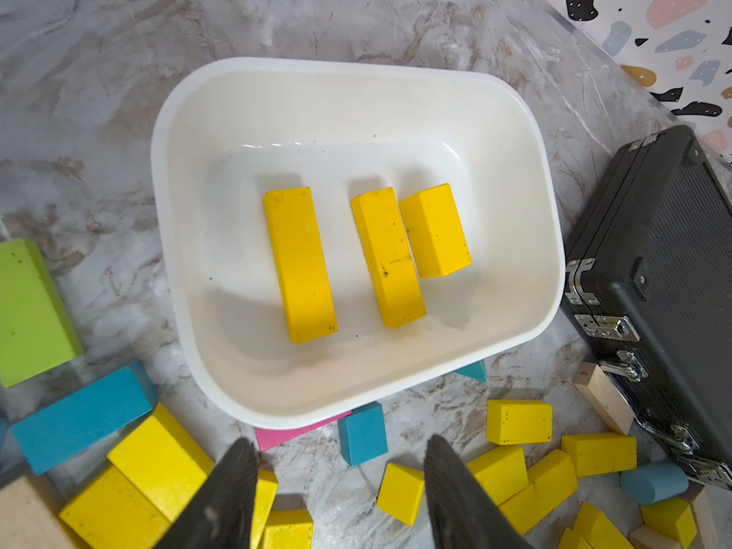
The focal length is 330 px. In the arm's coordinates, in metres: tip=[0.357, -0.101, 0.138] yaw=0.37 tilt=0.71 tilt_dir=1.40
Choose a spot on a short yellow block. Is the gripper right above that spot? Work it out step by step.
Short yellow block: at (431, 214)
Going straight down, the gripper lands at: (284, 397)
Gap right in the image ≈ 0.107 m
Gap up in the image ≈ 0.098 m
Image right, in the arm's axes = (cos(yaw), sin(yaw)) = (cos(0.37), sin(0.37)) = (0.932, 0.362)
Image up, in the arm's axes = (-sin(yaw), cos(yaw)) = (-0.362, 0.932)
Move = gap right × image right + gap up × image up = 0.107 × (0.932, 0.362) + 0.098 × (-0.362, 0.932) = (0.064, 0.130) m
Target = tip + move = (0.357, -0.101) + (0.064, 0.130) = (0.421, 0.029) m
Length of the move = √(0.064² + 0.130²) = 0.145 m
Lined up (within 0.02 m)? 0.145 ≥ 0.02, so no
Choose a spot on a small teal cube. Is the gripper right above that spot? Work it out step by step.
Small teal cube: at (362, 428)
Going straight down, the gripper lands at: (284, 397)
Gap right in the image ≈ 0.063 m
Gap up in the image ≈ -0.033 m
Image right, in the arm's axes = (cos(yaw), sin(yaw)) = (cos(0.37), sin(0.37)) = (0.932, 0.362)
Image up, in the arm's axes = (-sin(yaw), cos(yaw)) = (-0.362, 0.932)
Move = gap right × image right + gap up × image up = 0.063 × (0.932, 0.362) + (-0.033) × (-0.362, 0.932) = (0.071, -0.008) m
Target = tip + move = (0.357, -0.101) + (0.071, -0.008) = (0.428, -0.109) m
Length of the move = √(0.071² + (-0.008)²) = 0.071 m
Lined up (within 0.02 m)? 0.071 ≥ 0.02, so no
